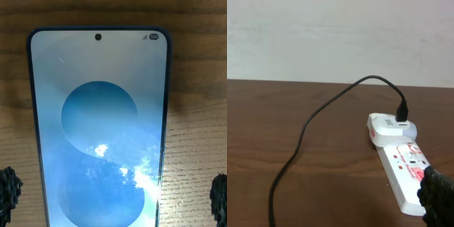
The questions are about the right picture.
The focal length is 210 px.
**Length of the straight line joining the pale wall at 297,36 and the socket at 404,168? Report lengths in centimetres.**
About 41.7 cm.

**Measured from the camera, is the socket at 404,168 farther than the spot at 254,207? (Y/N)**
Y.

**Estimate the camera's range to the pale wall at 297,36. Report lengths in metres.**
About 0.549 m.

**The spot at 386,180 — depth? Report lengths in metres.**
About 0.324 m.

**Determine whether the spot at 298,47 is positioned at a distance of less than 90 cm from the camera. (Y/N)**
Y.

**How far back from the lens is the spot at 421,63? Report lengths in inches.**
About 24.9 in.

